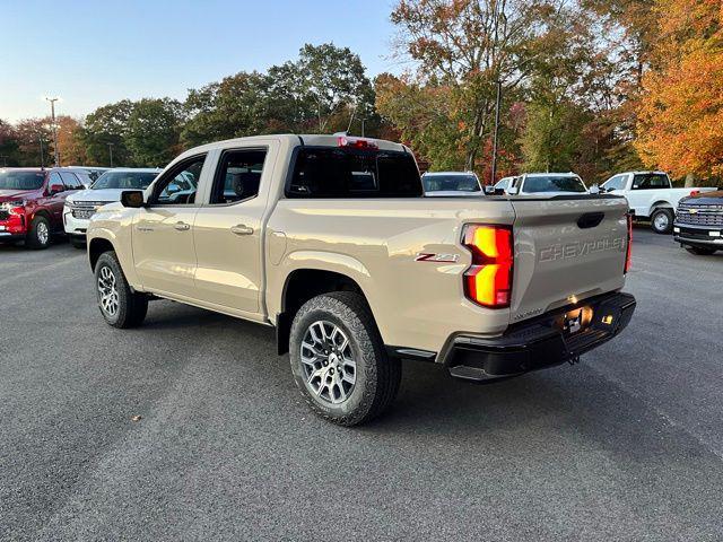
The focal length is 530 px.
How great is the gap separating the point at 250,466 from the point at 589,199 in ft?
8.67

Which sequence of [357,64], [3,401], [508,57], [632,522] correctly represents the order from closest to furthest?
[632,522], [3,401], [508,57], [357,64]

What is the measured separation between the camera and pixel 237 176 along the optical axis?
4383mm

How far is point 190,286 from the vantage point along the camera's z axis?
15.4 feet

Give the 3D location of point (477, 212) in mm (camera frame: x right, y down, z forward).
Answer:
(597, -300, 2748)

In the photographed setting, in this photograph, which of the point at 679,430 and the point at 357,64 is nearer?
the point at 679,430

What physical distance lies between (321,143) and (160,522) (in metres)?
2.84

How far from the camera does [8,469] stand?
9.84ft

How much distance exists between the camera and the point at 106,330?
5.84m

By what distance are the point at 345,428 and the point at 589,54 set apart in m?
31.5

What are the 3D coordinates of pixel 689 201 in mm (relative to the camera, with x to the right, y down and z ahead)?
(6814, -1443, 11062)

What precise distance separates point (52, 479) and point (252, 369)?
6.15 feet

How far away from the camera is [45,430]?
11.3ft

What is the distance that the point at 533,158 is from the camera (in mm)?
33219

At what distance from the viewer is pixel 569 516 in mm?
2572

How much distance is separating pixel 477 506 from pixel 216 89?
78428 millimetres

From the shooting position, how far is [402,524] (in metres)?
2.51

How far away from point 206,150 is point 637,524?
4066 mm

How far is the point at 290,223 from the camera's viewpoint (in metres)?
3.71

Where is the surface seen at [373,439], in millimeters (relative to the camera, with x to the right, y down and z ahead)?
(75, 1061, 3348)

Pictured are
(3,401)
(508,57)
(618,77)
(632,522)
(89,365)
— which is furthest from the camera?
(618,77)

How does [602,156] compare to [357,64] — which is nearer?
[602,156]

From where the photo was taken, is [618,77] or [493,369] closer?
[493,369]
